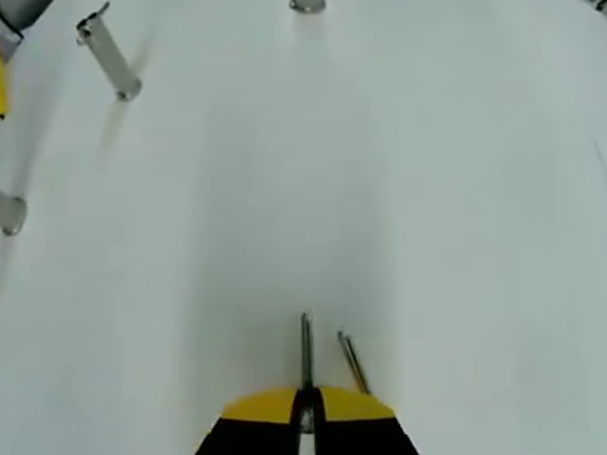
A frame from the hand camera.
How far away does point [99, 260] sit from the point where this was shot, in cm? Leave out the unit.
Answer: 13.4
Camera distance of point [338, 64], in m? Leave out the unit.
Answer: 0.175
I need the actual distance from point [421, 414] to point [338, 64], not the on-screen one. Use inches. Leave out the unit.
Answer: 7.7
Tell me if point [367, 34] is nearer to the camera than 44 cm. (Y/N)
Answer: Y.
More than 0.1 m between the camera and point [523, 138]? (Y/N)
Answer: Y.
